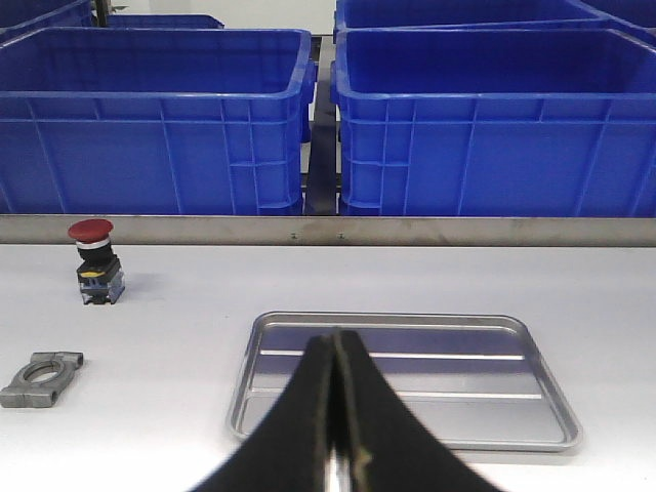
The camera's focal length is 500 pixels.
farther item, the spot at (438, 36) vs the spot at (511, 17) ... the spot at (511, 17)
